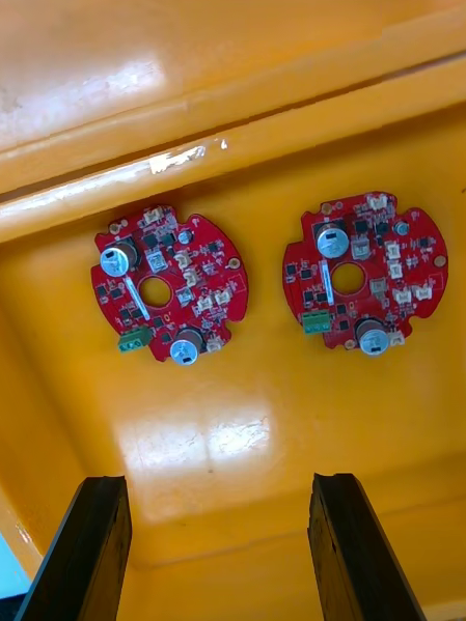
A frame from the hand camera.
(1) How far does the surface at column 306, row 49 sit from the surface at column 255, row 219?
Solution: Approximately 0.090 m.
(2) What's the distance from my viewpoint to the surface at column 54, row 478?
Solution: The surface at column 54, row 478 sits about 0.258 m away.
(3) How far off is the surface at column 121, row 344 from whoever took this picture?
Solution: 0.237 m from the camera.
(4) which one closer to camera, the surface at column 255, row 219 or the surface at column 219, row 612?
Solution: The surface at column 255, row 219 sits closer.
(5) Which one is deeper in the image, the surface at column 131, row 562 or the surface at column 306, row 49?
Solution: The surface at column 131, row 562 is the more distant one.
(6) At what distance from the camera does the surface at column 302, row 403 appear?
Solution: Somewhere near 0.276 m.
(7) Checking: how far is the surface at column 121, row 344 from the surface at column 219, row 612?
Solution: I get 0.202 m.
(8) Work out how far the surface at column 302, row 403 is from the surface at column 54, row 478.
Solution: Straight line: 0.167 m.
